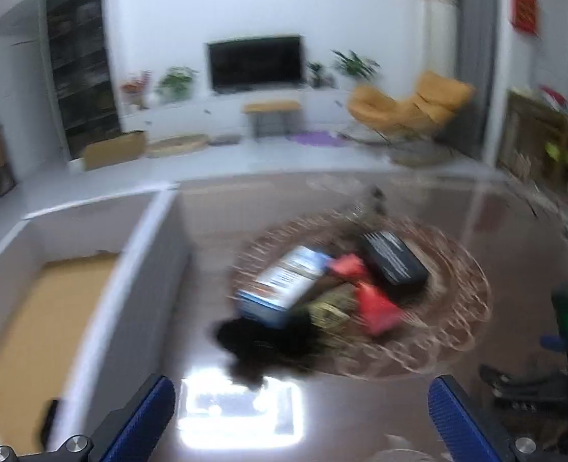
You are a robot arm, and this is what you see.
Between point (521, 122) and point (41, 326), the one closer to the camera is point (41, 326).
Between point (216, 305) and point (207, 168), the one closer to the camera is point (216, 305).
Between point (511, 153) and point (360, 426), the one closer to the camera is point (360, 426).
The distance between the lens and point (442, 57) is 253 centimetres.
